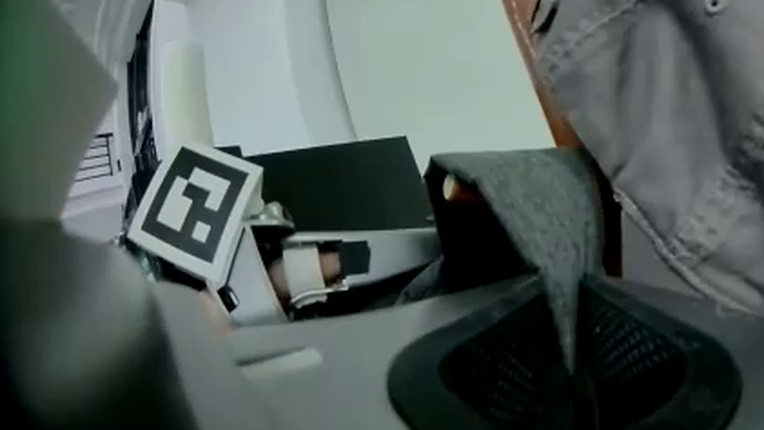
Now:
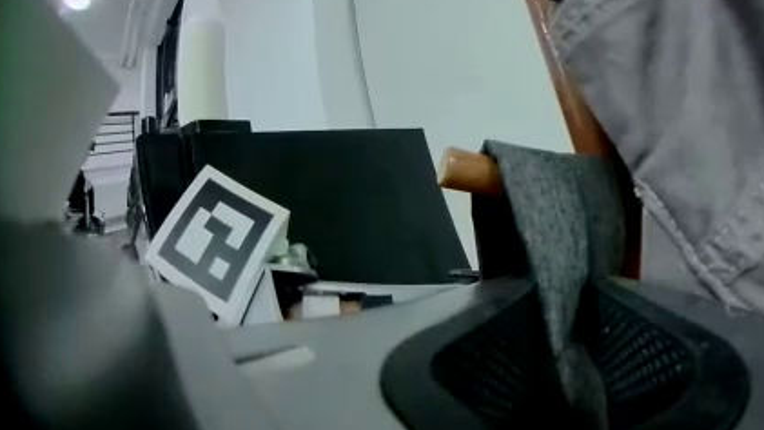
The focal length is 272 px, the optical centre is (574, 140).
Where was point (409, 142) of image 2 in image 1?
[394, 151]
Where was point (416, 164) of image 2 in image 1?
[402, 172]
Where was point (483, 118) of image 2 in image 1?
[467, 123]
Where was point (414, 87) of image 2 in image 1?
[392, 92]
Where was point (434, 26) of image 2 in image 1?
[409, 29]
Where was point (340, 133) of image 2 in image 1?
[327, 148]
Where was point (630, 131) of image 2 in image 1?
[607, 149]
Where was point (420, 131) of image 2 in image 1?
[403, 139]
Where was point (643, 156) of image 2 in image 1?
[619, 169]
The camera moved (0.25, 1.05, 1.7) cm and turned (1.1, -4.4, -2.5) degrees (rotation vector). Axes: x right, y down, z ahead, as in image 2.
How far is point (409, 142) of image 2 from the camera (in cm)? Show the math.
In image 1: (394, 151)
Lens distortion: too large to triangulate
Depth by eye: about 39.7 cm
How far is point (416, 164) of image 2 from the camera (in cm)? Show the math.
In image 1: (402, 172)
Lens distortion: too large to triangulate
Depth by eye: about 40.0 cm
